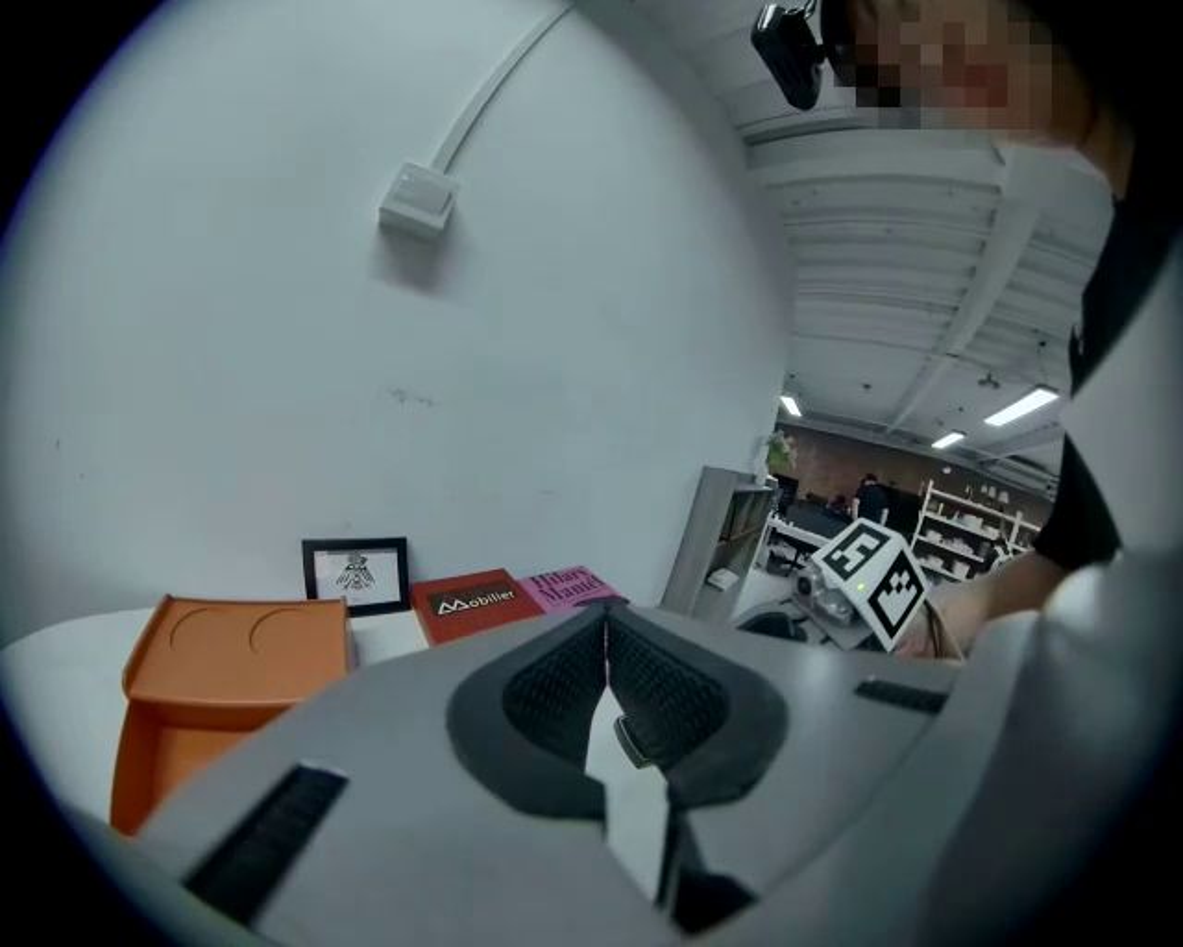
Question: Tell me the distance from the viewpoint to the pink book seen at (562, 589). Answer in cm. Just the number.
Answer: 48.9

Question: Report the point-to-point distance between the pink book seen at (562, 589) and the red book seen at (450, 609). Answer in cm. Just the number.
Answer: 20.3

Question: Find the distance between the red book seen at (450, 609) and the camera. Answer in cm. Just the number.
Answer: 35.3

